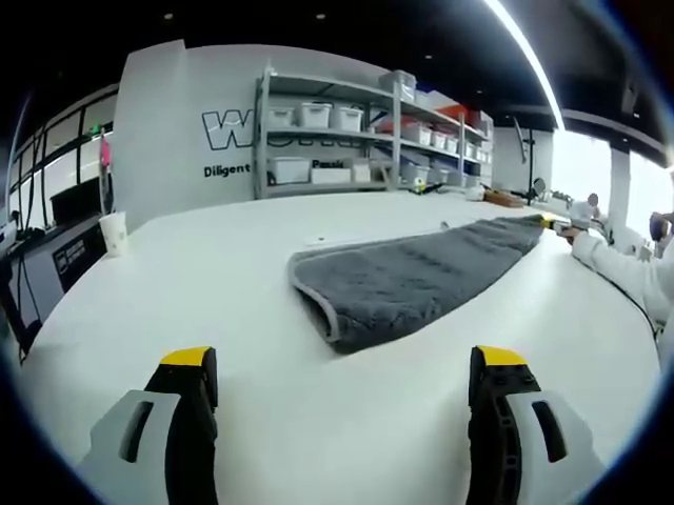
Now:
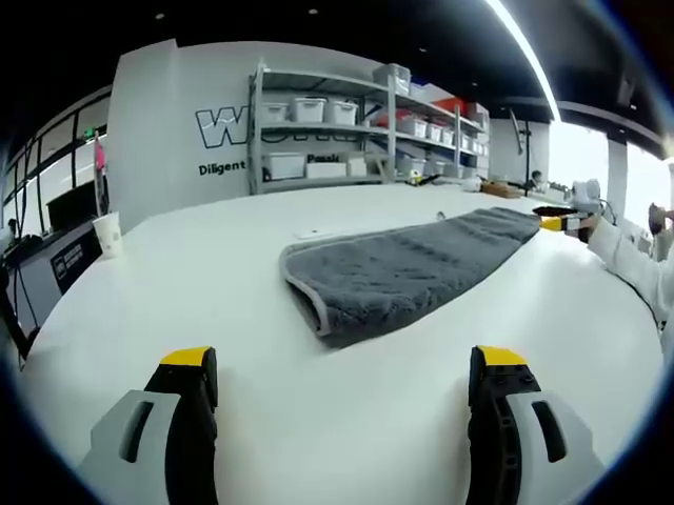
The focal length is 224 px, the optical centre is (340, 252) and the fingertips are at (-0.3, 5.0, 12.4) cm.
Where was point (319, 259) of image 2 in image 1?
[328, 267]
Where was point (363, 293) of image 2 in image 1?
[371, 301]
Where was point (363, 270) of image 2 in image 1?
[370, 279]
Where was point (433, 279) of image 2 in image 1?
[437, 289]
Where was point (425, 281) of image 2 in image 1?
[430, 291]
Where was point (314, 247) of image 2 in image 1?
[322, 255]
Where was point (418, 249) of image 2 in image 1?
[423, 259]
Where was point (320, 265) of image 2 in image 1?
[329, 273]
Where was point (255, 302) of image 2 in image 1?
[263, 307]
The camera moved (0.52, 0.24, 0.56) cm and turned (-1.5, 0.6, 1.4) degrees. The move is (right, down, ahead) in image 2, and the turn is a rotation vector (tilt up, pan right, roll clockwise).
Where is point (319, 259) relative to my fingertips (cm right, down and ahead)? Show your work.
In image 1: (328, 267)
Lens distortion: small
Without the rotation = (328, 267) rotated by (1.5, -0.6, -1.4) degrees = (326, 261)
Disparity in x = 326 - 319 = 7 px, too small to triangulate
Depth by eye ≈ 24.4 cm
Right of the camera = (x - centre x) × depth / focal length = (319 - 340) × 24.4 / 224 = -2.3 cm
Down from the camera = (y - centre y) × depth / focal length = (259 - 252) × 24.4 / 224 = 0.8 cm
Offset = (right, down, depth) - fingertips = (-2.3, 0.8, 24.4) - (-0.3, 5.0, 12.4) = (-2.0, -4.2, 12.0) cm
Between the fingers? no
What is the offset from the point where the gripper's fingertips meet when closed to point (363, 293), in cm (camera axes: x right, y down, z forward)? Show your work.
In image 1: (371, 301)
Lens distortion: small
Without the rotation = (371, 301) rotated by (1.5, -0.6, -1.4) degrees = (370, 294)
Disparity in x = 370 - 363 = 7 px, too small to triangulate
Depth by eye ≈ 16.9 cm
Right of the camera = (x - centre x) × depth / focal length = (363 - 340) × 16.9 / 224 = 1.7 cm
Down from the camera = (y - centre y) × depth / focal length = (293 - 252) × 16.9 / 224 = 3.1 cm
Offset = (right, down, depth) - fingertips = (1.7, 3.1, 16.9) - (-0.3, 5.0, 12.4) = (2.0, -1.9, 4.5) cm
Between the fingers? no
